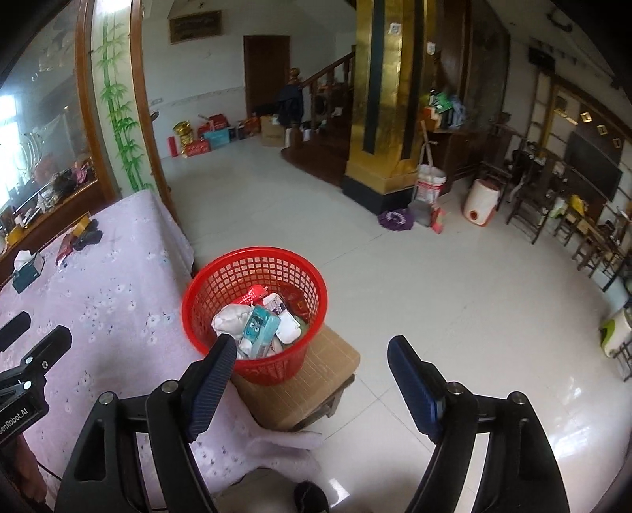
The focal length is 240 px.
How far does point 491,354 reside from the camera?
1017 millimetres

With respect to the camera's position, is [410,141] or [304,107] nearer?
[410,141]

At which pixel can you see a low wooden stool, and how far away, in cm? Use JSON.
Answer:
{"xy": [316, 379], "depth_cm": 41.9}

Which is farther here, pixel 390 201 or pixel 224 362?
pixel 390 201

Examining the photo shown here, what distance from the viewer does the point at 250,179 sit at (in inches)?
96.21

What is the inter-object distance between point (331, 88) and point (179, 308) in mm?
3263

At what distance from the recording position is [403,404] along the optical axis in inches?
35.36

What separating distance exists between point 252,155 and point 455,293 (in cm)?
302.5

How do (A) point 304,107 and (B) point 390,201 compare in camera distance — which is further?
(A) point 304,107

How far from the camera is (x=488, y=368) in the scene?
0.961m

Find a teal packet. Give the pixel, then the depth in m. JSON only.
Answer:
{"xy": [259, 330], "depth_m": 0.339}

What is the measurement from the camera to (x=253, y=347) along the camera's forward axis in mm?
327

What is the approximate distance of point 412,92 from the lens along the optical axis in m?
1.256

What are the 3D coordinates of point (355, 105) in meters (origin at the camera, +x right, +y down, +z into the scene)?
(0.341, -1.308, 1.541)

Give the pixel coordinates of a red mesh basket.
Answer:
[221,283]

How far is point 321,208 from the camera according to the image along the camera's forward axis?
1.976m

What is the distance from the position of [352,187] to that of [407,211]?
51.7cm

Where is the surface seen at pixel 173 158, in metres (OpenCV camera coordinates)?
(-2.383, -1.965, 3.347)

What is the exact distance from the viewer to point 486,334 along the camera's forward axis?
1110mm

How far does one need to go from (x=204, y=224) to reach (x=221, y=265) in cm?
169.7

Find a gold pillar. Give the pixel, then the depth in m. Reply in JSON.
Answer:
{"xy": [379, 98], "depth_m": 1.332}
